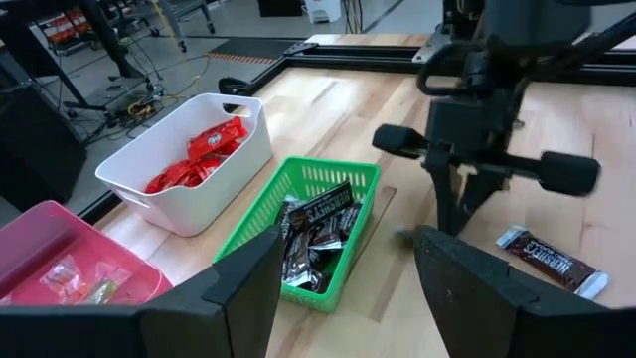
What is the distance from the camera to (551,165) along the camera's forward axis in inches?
9.68

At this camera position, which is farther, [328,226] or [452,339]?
[328,226]

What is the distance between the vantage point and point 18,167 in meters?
1.889

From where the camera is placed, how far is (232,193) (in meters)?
0.413

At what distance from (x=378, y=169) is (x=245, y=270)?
0.259 meters

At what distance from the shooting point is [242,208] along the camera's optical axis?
0.406 m

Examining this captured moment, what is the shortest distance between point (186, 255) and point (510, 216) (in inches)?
13.78

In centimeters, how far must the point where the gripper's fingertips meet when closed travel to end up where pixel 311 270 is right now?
17.7

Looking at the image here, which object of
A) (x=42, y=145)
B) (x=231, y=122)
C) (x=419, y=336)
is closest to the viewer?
(x=419, y=336)

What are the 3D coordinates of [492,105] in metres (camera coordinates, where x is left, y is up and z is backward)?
(-0.136, 0.060, -0.254)

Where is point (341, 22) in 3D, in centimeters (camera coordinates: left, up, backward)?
(-22.2, 173.8, -349.4)

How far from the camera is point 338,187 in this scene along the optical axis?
341 millimetres

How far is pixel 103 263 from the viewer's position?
37.0 cm

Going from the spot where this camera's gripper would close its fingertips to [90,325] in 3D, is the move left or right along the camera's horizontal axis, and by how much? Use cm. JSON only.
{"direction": "left", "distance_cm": 3.6}

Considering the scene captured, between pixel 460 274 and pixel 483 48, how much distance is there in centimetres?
24.0

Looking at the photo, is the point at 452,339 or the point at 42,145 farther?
the point at 42,145

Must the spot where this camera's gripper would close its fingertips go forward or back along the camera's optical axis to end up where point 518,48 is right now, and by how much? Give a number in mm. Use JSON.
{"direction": "forward", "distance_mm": 108}

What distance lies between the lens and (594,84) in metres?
0.446

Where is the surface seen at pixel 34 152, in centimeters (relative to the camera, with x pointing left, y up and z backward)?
(179.3, 18.3, -199.0)

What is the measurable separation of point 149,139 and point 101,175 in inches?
3.15

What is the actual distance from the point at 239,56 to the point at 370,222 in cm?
360.6

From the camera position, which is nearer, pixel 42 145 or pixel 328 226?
pixel 328 226

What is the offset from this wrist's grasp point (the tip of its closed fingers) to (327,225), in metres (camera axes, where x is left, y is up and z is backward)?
(0.004, -0.024, -0.210)

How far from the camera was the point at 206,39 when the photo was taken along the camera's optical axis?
421.7 cm

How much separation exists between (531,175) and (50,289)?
51.2 cm

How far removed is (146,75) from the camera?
341.5cm

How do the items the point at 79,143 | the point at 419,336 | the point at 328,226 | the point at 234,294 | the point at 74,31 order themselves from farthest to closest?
the point at 74,31, the point at 79,143, the point at 328,226, the point at 419,336, the point at 234,294
